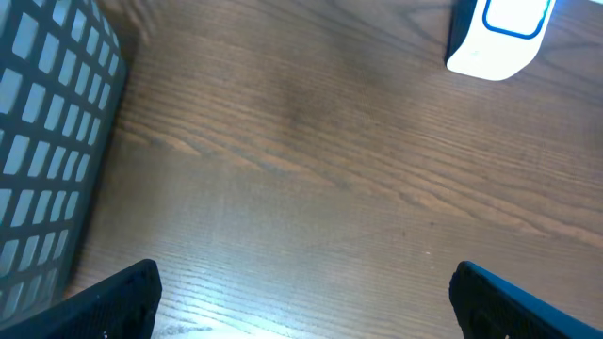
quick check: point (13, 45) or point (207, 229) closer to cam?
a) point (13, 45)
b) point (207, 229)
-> a) point (13, 45)
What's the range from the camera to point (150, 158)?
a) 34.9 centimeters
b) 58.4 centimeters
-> a) 34.9 centimeters
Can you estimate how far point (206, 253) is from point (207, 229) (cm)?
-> 2.7 centimeters
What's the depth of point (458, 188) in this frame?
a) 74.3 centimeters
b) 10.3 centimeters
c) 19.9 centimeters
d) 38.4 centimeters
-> d) 38.4 centimeters
